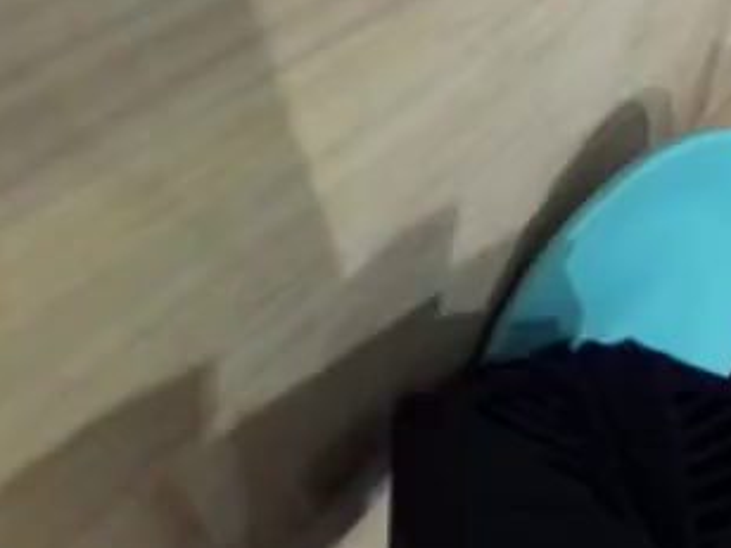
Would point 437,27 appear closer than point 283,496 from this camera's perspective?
Yes

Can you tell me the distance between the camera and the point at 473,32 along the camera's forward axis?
124 mm

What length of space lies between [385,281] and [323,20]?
5.1cm

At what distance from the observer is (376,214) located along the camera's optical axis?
124mm

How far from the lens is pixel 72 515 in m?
0.097

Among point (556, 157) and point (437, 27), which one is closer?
point (437, 27)

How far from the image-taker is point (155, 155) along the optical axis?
0.083m

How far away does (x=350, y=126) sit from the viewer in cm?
10.9

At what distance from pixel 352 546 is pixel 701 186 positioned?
0.365 ft

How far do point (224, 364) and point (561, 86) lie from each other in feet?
0.286

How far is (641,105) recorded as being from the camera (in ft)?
0.637

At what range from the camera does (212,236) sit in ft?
0.315

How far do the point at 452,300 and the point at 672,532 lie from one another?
0.190 ft

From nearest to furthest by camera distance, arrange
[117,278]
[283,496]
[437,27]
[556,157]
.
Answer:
[117,278] → [437,27] → [283,496] → [556,157]

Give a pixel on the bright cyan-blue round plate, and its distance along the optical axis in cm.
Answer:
(677, 250), 20.4 cm

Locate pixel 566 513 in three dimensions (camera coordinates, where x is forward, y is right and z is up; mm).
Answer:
(137, 32, -38)

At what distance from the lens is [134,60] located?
76 millimetres

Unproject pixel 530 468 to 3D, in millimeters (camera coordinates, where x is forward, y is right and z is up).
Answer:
(146, 28, -33)
